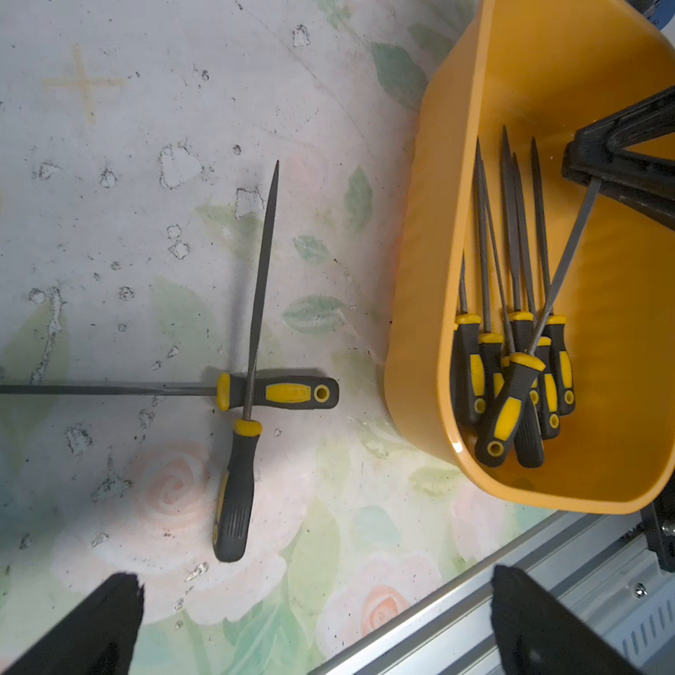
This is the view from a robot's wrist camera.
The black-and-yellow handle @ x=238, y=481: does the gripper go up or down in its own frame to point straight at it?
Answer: down
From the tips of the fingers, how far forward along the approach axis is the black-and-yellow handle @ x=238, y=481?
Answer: 6.5 centimeters
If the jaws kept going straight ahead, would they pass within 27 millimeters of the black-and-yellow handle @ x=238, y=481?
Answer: no
